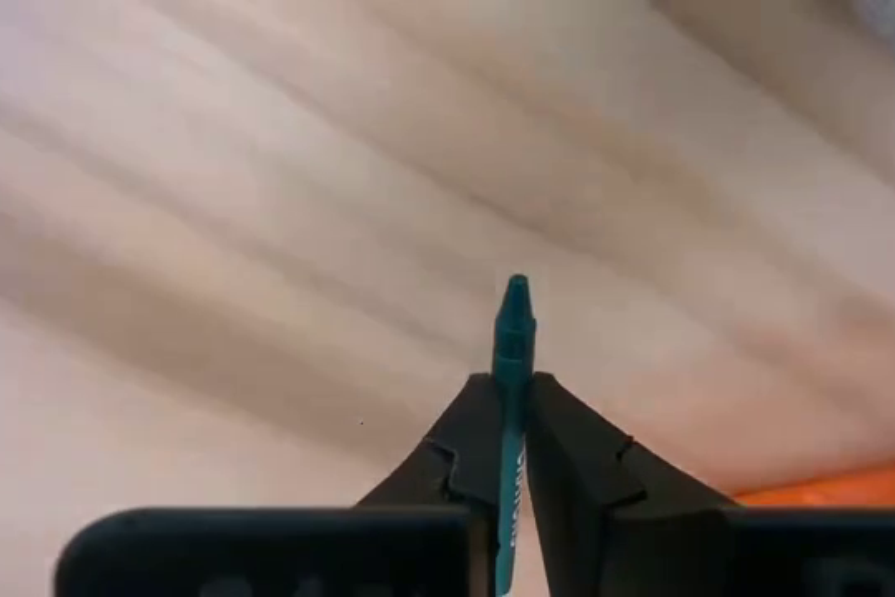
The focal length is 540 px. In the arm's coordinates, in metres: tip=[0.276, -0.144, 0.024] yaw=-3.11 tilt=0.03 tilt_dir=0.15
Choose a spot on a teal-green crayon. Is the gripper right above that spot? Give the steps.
Teal-green crayon: pixel (512, 339)
Where the gripper would land: (510, 330)
Error right in the image ≈ -0.002 m
Error up in the image ≈ 0.014 m
Image right, in the arm's axes = (cos(yaw), sin(yaw)) = (cos(-3.11), sin(-3.11)) = (-1.000, -0.032)
Image up, in the arm's axes = (-sin(yaw), cos(yaw)) = (0.032, -1.000)
Move = error right × image right + error up × image up = -0.002 × (-1.000, -0.032) + 0.014 × (0.032, -1.000) = (0.002, -0.014) m
Target = tip + move = (0.276, -0.144) + (0.002, -0.014) = (0.278, -0.158) m
Distance to move = √(0.002² + (-0.014)²) = 0.014 m
Lined up (within 0.02 m)? 0.014 < 0.02, so yes
